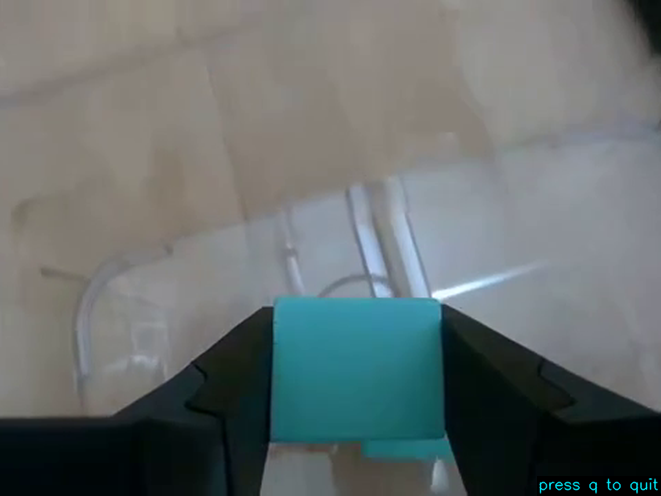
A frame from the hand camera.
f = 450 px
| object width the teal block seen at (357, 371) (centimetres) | 3 |
